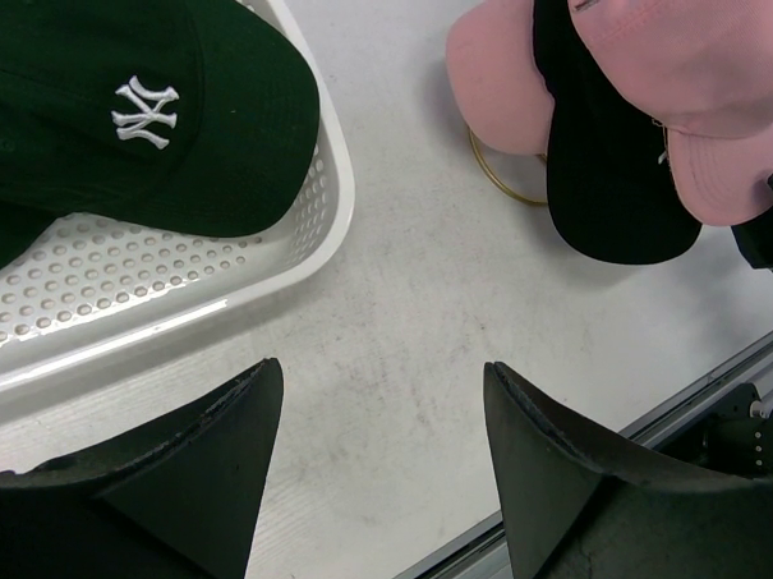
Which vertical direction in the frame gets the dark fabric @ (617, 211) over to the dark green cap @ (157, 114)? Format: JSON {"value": "up"}
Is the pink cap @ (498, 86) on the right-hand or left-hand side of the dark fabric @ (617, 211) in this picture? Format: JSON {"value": "left"}
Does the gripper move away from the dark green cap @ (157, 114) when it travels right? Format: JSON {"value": true}
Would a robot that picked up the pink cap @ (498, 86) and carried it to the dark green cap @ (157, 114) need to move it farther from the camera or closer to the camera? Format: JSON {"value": "closer"}
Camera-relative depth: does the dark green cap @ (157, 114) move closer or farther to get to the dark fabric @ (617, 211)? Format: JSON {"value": "farther"}
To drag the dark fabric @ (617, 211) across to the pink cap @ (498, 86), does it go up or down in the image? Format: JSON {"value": "up"}
